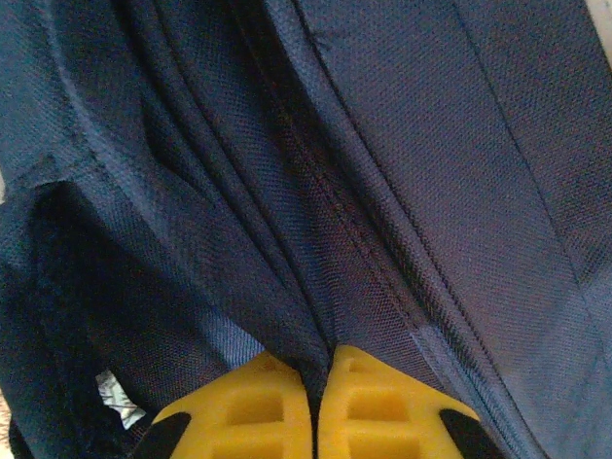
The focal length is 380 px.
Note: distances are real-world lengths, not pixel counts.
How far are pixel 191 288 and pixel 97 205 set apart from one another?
0.025 metres

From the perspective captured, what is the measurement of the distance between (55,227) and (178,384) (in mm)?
47

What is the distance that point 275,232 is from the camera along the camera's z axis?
0.085 meters

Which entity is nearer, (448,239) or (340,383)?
(340,383)

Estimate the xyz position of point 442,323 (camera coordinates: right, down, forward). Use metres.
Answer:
(0.036, 0.025, 0.099)

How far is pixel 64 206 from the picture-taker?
8.2cm

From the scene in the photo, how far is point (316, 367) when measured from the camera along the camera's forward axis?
80 millimetres

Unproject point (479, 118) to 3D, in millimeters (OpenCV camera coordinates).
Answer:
(44, -28, 96)

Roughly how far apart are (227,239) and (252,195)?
0.039ft

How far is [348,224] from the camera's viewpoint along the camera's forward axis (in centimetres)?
9.2

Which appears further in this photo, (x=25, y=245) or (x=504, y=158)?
(x=504, y=158)

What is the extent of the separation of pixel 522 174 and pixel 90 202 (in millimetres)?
106

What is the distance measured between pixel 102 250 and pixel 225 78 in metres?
0.047

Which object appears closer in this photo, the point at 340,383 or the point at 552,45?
the point at 340,383

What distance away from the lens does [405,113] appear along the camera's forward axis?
3.51 inches

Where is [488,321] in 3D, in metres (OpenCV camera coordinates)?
(0.050, 0.025, 0.103)

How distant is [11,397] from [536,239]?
0.132 metres

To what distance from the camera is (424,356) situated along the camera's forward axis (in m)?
0.101

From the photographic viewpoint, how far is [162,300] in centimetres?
8.8

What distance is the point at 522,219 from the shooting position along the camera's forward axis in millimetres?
104

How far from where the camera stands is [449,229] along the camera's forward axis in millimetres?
96
